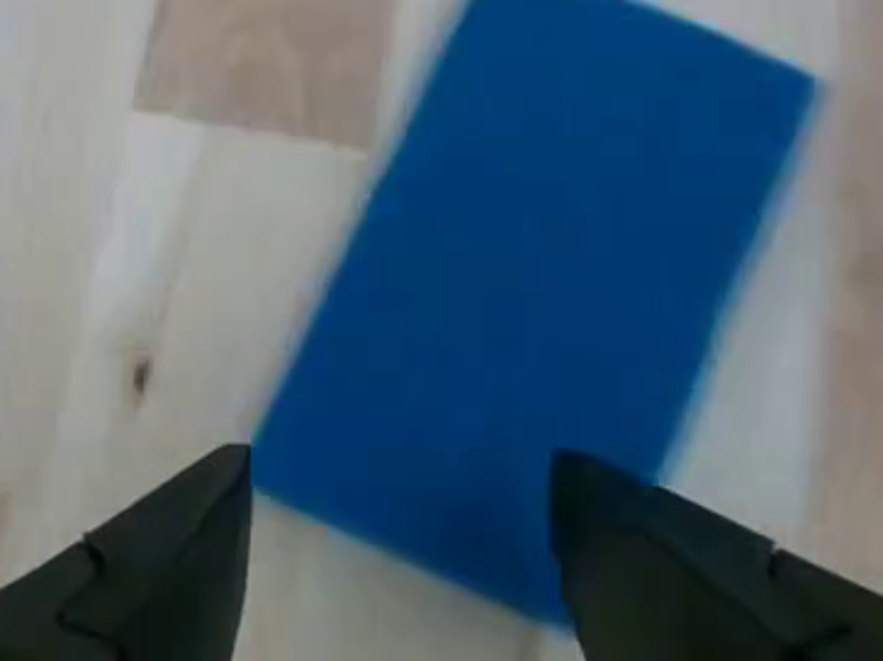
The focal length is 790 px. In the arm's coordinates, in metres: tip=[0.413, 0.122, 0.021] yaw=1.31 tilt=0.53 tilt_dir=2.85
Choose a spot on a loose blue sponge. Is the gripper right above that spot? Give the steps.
Loose blue sponge: pixel (533, 414)
Spot straight below the gripper: (387, 478)
Error right in the picture ≈ 0.024 m
Error up in the picture ≈ 0.011 m
Picture right, in the arm's axes = (cos(yaw), sin(yaw)) = (cos(1.31), sin(1.31)) = (0.258, 0.966)
Picture up, in the arm's axes = (-sin(yaw), cos(yaw)) = (-0.966, 0.258)
Move = error right · picture right + error up · picture up = 0.024 · (0.258, 0.966) + 0.011 · (-0.966, 0.258) = (-0.004, 0.026) m
New position = tip + move = (0.413, 0.122) + (-0.004, 0.026) = (0.409, 0.148) m
Distance to move = √((-0.004)² + 0.026²) = 0.026 m
Lined up (within 0.02 m)? 0.026 ≥ 0.02, so no
